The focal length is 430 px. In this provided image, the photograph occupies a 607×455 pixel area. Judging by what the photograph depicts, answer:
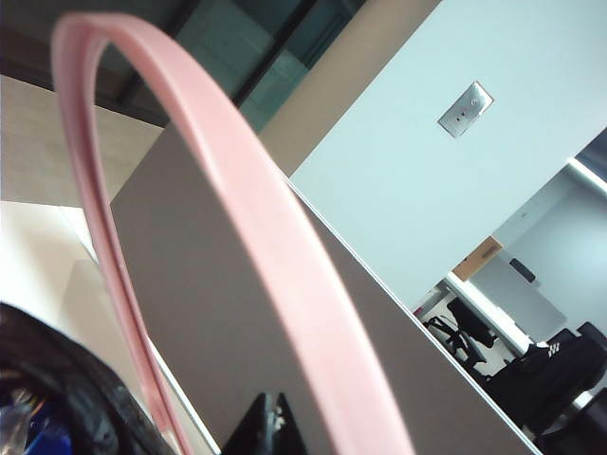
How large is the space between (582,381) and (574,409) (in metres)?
0.47

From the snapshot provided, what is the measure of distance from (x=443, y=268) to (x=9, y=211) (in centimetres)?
190.5

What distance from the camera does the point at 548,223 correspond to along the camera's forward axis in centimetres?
535.9

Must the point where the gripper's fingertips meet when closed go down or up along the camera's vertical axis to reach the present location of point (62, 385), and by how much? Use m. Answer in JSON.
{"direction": "down", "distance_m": 0.038}

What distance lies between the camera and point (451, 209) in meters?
2.04

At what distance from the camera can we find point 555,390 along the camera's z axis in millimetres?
2313

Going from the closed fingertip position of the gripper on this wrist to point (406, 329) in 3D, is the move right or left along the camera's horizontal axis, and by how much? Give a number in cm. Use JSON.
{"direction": "right", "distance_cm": 11.8}

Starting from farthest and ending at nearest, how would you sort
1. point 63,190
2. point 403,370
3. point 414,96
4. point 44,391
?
point 63,190
point 414,96
point 403,370
point 44,391

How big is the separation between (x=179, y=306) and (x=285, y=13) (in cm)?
370.5

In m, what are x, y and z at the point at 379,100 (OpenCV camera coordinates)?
(0.293, -0.523, 1.789)

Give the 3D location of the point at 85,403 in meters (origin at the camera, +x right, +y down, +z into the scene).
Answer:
(-0.108, 0.086, 0.209)

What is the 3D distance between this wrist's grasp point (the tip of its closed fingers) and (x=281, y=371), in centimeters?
48.4

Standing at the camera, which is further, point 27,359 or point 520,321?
point 520,321

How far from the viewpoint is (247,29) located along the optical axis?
359.8 centimetres

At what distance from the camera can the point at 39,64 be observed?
270.4 centimetres

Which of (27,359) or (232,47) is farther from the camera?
(232,47)

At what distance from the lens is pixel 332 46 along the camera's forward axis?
8.654 ft

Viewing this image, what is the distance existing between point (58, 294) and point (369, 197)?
149.7 cm

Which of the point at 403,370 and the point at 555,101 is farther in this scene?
the point at 555,101

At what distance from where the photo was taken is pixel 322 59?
268.2cm

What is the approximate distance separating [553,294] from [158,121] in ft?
14.72

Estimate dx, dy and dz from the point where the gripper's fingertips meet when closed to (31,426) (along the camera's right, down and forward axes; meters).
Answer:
(-0.108, 0.047, 0.085)

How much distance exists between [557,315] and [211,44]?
143.08 inches

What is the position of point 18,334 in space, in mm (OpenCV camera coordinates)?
(-145, 54, 216)

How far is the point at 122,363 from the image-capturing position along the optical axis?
0.62m

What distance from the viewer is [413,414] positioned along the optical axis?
0.48 meters

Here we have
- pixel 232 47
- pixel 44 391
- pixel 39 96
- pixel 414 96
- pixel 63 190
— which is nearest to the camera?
pixel 44 391
